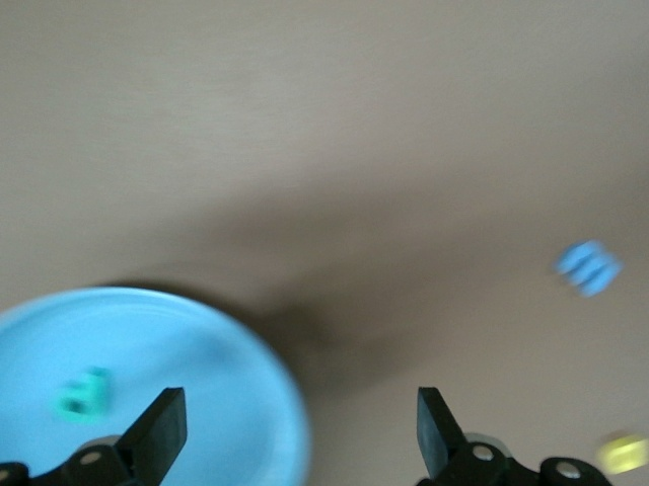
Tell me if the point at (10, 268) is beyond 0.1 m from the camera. Yes
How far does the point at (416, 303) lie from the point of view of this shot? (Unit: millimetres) 252
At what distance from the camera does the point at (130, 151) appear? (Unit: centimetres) 21.0
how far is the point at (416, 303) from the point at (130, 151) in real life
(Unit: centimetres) 19.0
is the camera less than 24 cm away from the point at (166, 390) Yes
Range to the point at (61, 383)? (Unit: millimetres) 221
